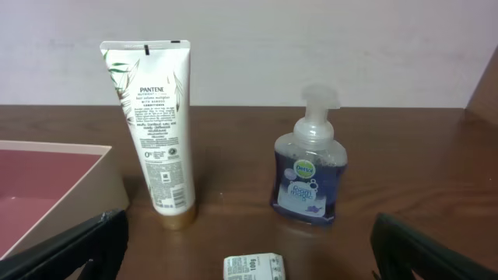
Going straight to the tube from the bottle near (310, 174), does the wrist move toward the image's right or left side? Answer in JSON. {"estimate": "left"}
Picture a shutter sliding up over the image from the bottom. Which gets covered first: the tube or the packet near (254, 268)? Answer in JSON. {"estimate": "the packet"}
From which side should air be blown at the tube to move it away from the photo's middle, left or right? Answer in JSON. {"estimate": "right"}
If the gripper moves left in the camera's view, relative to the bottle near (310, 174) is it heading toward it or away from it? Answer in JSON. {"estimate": "away from it"}
